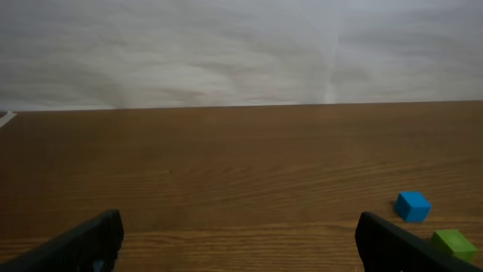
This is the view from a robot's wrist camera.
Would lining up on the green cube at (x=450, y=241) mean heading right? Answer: yes
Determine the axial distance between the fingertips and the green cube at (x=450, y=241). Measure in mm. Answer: About 124 millimeters, forward only.
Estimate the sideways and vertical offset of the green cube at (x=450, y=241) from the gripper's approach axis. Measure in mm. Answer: Shift 219 millimeters right and 140 millimeters down.
